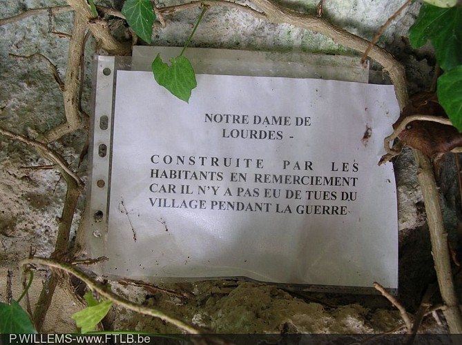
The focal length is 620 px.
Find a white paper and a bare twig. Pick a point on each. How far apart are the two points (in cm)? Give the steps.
White paper: pixel (246, 186), depth ≈ 66.2 cm
Bare twig: pixel (110, 294), depth ≈ 54.5 cm
Offset in the image plane ≈ 15.2 cm
Depth offset = 66.2 - 54.5 = 11.7 cm
Distance = √(offset in the image plane² + depth offset²) = √(15.2² + 11.7²) = 19.2 cm
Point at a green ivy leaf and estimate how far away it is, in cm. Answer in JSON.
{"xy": [175, 76], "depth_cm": 62.8}
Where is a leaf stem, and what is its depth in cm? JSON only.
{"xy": [194, 30], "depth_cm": 62.9}
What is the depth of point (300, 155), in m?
0.66
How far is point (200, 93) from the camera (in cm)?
66.4
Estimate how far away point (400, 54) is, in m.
0.68
